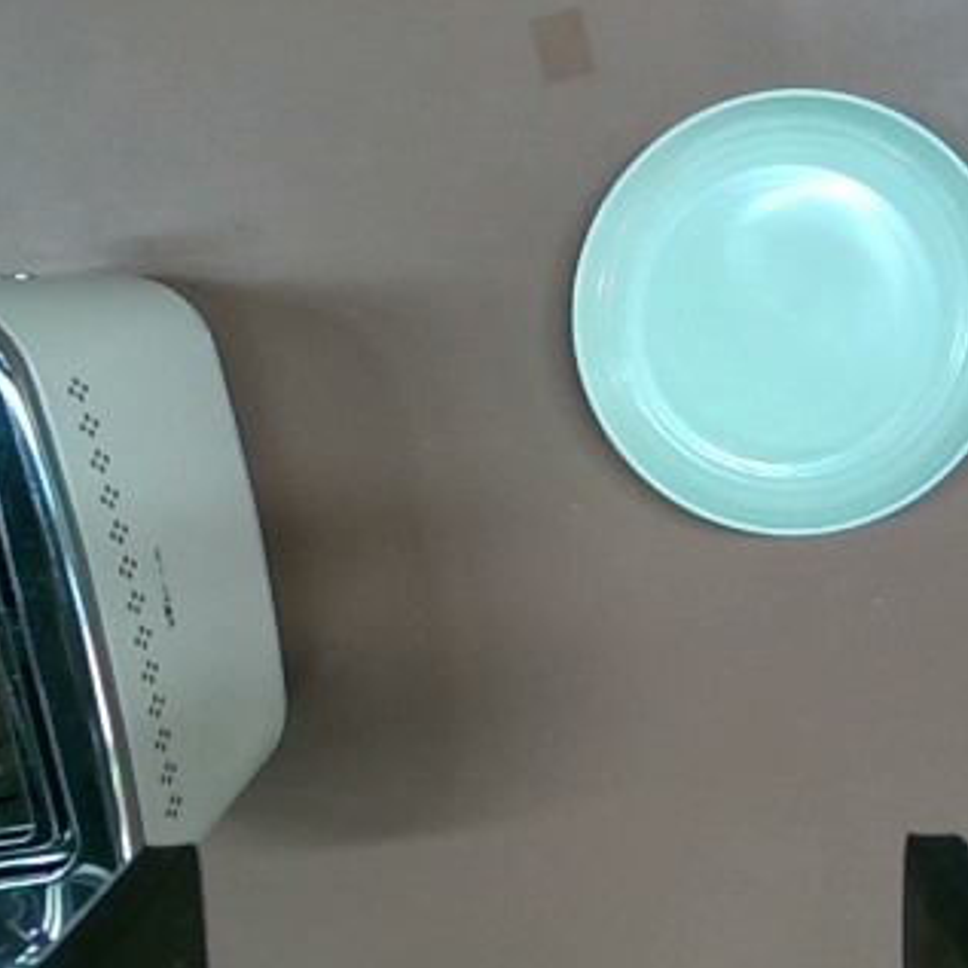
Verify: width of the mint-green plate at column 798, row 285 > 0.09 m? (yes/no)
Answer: Yes.
